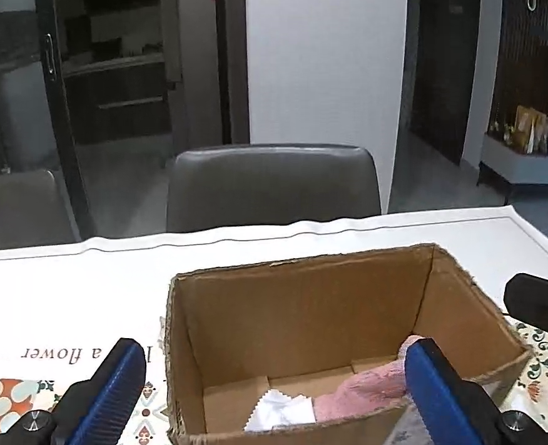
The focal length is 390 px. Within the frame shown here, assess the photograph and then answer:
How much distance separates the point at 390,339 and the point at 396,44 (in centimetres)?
123.5

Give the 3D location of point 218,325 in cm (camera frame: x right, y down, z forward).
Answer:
(-4.7, 8.7, 31.5)

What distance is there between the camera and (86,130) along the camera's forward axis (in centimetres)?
306.2

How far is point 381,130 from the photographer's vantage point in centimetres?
143.5

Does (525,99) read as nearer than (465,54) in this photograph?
Yes

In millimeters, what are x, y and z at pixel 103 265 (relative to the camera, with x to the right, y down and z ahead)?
(-261, 63, 546)

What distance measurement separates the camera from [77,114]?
117.54 inches

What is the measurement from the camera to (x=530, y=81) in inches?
83.25

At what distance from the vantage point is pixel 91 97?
2.941m

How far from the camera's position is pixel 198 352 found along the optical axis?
328 millimetres

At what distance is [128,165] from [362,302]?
2.695 meters

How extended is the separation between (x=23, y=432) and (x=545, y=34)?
2.999 m

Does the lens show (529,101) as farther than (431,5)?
No

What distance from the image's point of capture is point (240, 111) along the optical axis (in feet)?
4.384

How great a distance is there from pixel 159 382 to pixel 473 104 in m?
2.794

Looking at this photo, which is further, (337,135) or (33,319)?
(337,135)

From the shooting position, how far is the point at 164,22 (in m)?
1.365

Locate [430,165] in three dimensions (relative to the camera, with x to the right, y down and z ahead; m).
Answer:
(1.200, -0.448, 2.765)

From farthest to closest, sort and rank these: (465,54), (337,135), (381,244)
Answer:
(465,54)
(337,135)
(381,244)

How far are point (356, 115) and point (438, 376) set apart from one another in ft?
4.614

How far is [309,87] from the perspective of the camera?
1.319m

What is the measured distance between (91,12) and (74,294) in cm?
315.6

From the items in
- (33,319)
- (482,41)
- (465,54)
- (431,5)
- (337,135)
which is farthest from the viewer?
(431,5)
